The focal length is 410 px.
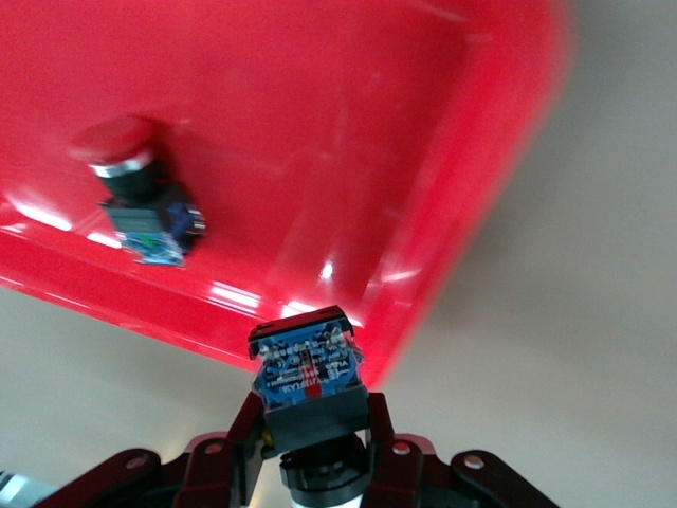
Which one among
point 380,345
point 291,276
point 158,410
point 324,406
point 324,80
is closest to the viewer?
point 324,406

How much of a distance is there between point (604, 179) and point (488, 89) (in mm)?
72

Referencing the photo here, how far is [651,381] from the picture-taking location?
0.259 meters

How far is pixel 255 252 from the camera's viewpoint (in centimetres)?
26.0

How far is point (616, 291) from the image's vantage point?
0.222 m

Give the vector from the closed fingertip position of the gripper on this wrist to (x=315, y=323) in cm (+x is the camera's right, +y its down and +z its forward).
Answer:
(0.0, -3.7, -0.6)

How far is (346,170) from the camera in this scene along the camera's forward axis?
0.209 m

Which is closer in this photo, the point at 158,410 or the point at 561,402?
the point at 561,402

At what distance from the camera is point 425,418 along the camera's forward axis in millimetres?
338

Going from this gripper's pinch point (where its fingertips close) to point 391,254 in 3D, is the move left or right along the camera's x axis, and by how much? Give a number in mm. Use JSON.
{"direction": "right", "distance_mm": 39}

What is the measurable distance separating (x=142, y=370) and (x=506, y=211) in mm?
355

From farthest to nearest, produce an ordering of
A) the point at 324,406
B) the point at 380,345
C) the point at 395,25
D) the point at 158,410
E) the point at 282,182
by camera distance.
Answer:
the point at 158,410 → the point at 380,345 → the point at 282,182 → the point at 395,25 → the point at 324,406

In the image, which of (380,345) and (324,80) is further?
(380,345)

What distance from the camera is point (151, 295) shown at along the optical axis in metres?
0.296

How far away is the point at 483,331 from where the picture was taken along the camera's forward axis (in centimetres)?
26.1

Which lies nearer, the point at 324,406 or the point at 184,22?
the point at 324,406

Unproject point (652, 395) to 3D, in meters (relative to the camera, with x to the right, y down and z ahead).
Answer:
(0.204, 0.090, 0.267)

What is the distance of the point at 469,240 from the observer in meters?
0.220

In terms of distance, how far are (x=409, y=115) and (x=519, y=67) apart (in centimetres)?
5.0

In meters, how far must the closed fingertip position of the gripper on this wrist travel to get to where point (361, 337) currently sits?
0.114

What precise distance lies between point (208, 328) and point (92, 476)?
192 mm

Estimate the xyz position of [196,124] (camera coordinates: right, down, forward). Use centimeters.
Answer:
(-7.5, -7.0, 21.1)

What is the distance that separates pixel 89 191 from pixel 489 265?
248 mm

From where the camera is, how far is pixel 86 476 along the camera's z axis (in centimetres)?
10.2

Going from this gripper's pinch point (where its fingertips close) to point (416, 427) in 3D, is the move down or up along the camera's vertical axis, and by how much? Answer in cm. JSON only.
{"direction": "down", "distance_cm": 8.2}

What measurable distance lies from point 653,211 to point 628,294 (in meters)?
0.054

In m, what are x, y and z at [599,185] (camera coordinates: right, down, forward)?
(0.118, -0.033, 0.187)
